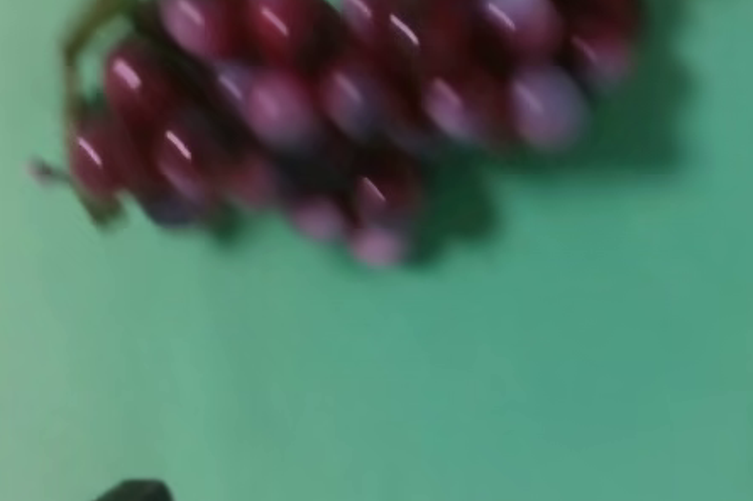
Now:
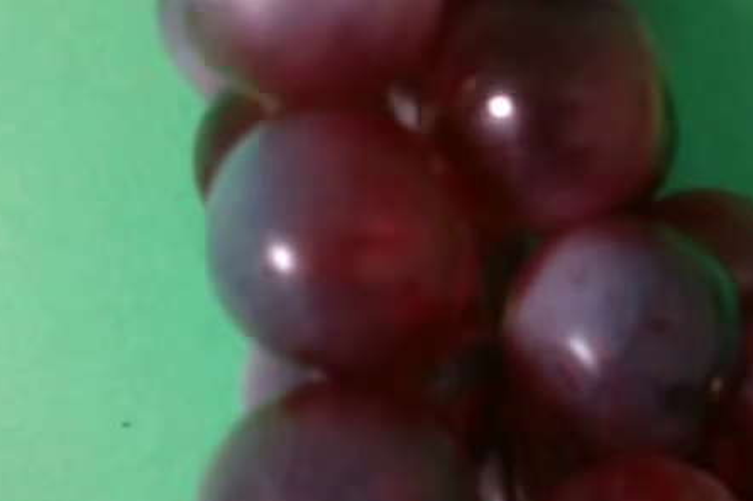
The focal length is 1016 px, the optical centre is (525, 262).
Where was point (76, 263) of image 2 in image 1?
out of view
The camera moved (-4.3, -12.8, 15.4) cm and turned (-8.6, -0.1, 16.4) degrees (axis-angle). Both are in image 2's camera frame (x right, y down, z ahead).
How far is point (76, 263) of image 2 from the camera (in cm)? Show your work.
Same point in image 1: out of view, so can't triangulate
Depth by eye ≈ 12.1 cm
